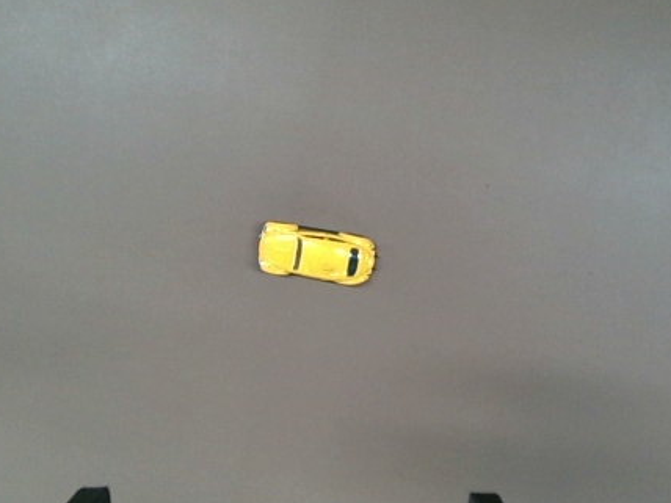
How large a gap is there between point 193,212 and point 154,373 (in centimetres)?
16.5

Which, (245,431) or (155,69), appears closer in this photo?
(155,69)

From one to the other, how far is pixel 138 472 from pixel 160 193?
11.15 inches

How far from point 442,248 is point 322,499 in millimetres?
281

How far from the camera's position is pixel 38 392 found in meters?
0.595

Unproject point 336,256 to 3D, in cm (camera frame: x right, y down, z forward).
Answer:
(0.1, 0.5, 54.1)

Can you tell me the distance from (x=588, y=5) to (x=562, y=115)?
3.78 inches

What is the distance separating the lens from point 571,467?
1.946 feet

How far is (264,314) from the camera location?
58.3 cm

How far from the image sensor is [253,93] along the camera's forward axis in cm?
55.9

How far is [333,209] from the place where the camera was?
570mm

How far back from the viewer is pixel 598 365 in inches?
22.86

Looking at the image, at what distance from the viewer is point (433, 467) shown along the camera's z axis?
1.956 feet

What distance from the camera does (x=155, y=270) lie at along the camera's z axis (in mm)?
580

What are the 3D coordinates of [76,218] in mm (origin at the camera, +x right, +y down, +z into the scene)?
(-246, -31, 575)

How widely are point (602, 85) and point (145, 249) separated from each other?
17.61 inches

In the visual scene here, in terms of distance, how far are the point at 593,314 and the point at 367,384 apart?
0.226 m

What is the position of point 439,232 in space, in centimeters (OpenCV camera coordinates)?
(9.7, -1.7, 57.0)

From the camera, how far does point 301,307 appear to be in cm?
58.1

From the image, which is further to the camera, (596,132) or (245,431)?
(245,431)

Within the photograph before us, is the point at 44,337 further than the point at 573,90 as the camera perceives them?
Yes
